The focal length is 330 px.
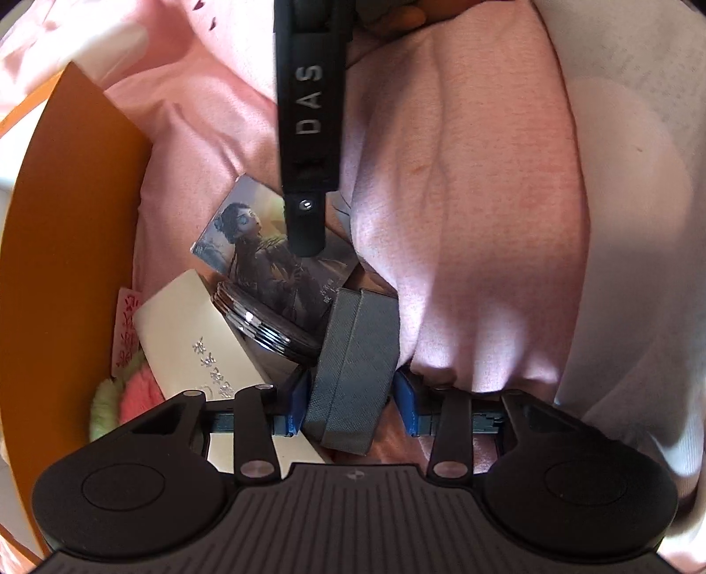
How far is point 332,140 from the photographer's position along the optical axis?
8.4cm

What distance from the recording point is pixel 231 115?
19.1 cm

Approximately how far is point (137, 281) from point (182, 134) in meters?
0.107

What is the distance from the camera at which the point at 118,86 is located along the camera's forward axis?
18.8 cm

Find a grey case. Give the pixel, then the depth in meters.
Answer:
(357, 353), 0.136 meters

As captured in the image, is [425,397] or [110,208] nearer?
[425,397]

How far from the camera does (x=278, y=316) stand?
16.7 cm

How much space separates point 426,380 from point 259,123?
0.609 feet

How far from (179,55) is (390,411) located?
0.345m

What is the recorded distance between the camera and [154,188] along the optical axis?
192 millimetres

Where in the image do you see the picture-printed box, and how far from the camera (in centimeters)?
[264,261], 17.6 centimeters

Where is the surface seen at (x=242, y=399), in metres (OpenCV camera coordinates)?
(-0.034, 0.031, 0.092)

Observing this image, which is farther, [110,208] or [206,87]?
[206,87]

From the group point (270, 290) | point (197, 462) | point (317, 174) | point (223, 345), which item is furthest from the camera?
point (270, 290)

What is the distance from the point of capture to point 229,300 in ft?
0.502

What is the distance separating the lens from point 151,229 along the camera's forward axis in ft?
0.627

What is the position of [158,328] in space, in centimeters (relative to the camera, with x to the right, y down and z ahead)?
(-11.1, 1.9, 16.3)

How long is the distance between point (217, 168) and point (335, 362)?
144mm

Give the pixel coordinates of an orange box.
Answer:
(66, 264)

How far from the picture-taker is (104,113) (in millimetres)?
149
